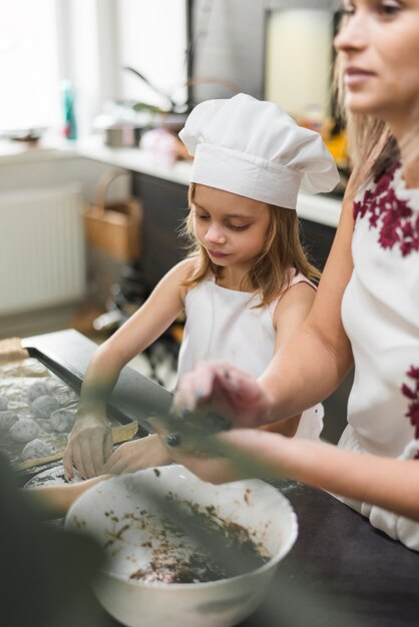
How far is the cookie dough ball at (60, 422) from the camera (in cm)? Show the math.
Edges: (48, 420), (74, 420)
Real size ≈ 3.4 cm
Size in the image = 74 - 48 = 26 px
Focal length ≈ 780 px
Depth = focal length · real size / size in the image = 780 · 3.4 / 26 = 102.0 cm
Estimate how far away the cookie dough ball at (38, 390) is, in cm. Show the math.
Edges: (27, 395), (48, 386)
Real size ≈ 3.6 cm
Size in the image = √((48 - 27)² + (395 - 386)²) = 23 px
Depth = focal length · real size / size in the image = 780 · 3.6 / 23 = 122.1 cm
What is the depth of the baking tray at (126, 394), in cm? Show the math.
Edges: (35, 335), (164, 419)
Real size ≈ 23.2 cm
Size in the image = √((164 - 35)² + (419 - 335)²) = 154 px
Depth = focal length · real size / size in the image = 780 · 23.2 / 154 = 117.5 cm
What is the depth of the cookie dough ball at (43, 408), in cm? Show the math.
Edges: (31, 407), (58, 407)
Real size ≈ 4.0 cm
Size in the image = 58 - 31 = 27 px
Depth = focal length · real size / size in the image = 780 · 4.0 / 27 = 115.6 cm
